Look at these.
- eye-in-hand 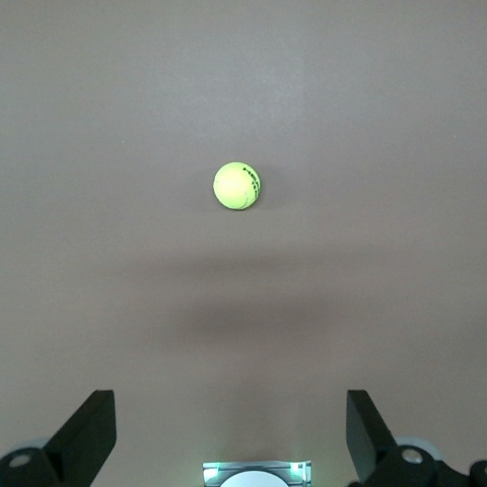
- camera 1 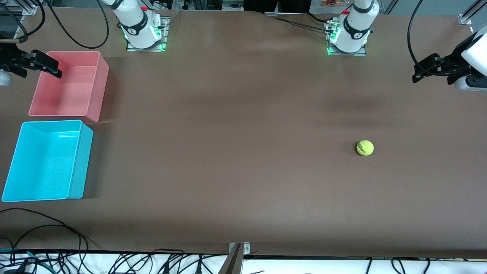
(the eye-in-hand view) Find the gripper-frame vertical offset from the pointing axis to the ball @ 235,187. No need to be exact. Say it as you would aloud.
eleven centimetres up

